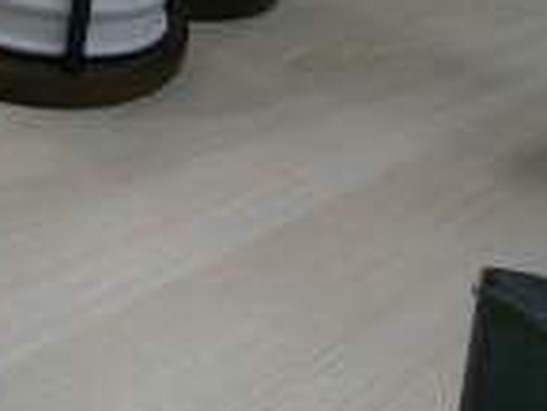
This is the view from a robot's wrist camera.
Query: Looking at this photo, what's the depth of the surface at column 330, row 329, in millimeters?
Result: 217
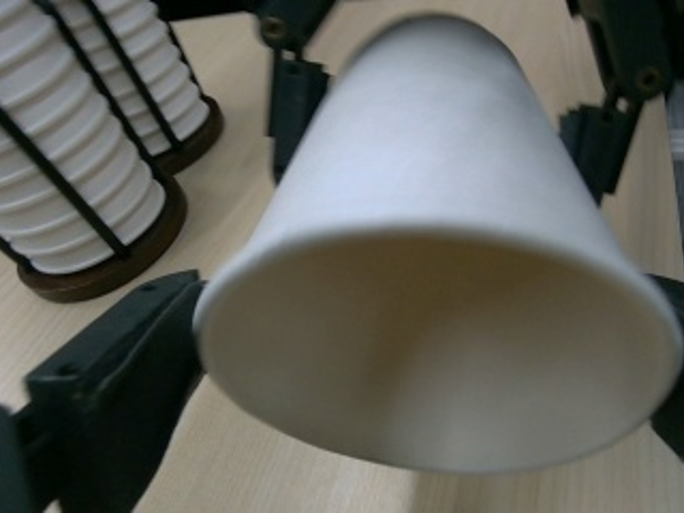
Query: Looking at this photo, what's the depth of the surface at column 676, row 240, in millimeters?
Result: 195
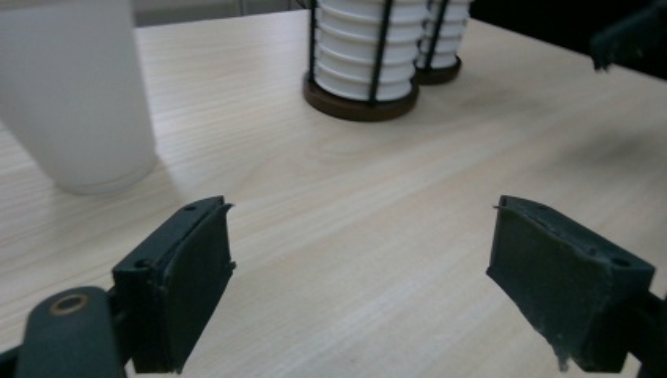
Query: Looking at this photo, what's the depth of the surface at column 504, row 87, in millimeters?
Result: 356
